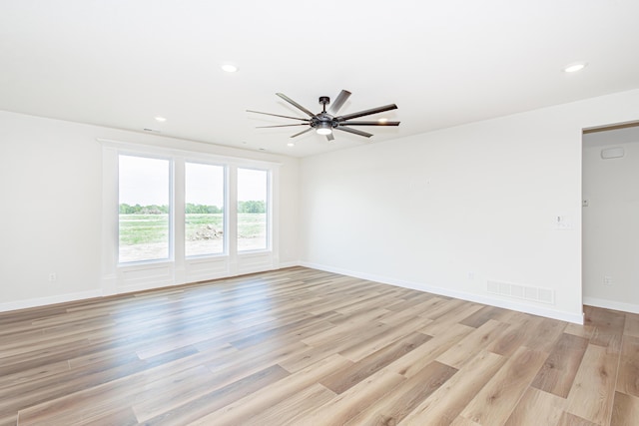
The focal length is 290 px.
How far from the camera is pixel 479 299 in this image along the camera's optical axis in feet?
14.8

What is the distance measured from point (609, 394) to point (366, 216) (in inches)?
168

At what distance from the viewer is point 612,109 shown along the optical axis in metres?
3.52

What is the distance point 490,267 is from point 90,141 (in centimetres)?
659

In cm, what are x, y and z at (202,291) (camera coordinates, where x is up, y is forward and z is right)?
(-137, 510, -203)

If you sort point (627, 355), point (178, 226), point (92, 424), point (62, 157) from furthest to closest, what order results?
point (178, 226) > point (62, 157) > point (627, 355) > point (92, 424)

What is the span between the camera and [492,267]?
4.41m

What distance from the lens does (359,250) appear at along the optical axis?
6242mm

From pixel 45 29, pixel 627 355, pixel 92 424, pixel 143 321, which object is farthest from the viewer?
pixel 143 321

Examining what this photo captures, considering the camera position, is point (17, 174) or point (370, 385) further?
point (17, 174)

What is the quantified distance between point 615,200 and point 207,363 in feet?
19.0

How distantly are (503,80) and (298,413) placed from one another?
12.0 ft

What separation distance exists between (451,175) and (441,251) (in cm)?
129

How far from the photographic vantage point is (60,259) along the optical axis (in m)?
4.53

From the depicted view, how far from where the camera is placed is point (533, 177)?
159 inches

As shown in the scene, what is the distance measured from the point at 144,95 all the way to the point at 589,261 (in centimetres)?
670

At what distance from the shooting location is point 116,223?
16.4ft

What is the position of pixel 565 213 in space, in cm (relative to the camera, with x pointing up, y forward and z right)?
(-1, 379, 317)

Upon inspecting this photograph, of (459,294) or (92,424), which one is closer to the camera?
(92,424)

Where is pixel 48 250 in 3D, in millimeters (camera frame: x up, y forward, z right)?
(-571, 4434, -4078)

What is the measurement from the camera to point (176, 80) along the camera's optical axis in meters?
3.15

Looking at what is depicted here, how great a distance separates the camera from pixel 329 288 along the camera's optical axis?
533cm
